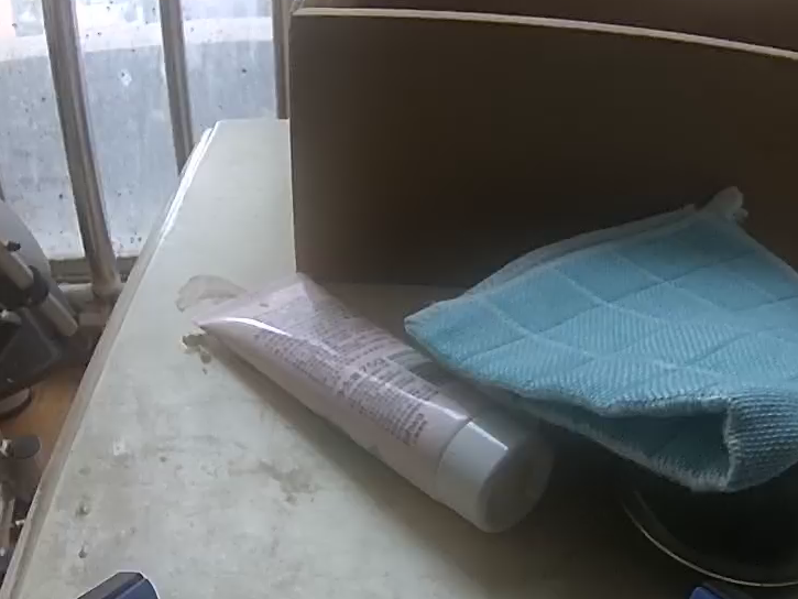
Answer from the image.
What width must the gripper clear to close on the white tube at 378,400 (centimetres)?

About 3.7 centimetres, judging by the image.

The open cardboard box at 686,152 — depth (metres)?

I'd say 0.294 metres.

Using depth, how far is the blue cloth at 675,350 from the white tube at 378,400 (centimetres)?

Approximately 8.8 centimetres.

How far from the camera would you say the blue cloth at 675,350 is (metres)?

It's roughly 0.216 metres from the lens.

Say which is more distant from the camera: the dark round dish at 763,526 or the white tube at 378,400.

The white tube is more distant.

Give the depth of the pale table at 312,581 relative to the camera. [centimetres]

About 22.6 centimetres from the camera.

